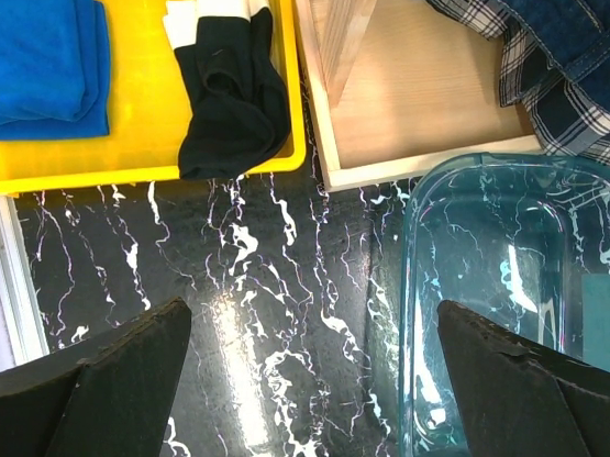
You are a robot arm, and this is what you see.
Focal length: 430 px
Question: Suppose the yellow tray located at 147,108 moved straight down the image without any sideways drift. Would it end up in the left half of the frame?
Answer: yes

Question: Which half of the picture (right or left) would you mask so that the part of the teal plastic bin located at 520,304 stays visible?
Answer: left

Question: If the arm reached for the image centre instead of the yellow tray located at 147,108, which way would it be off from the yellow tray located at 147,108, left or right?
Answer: right

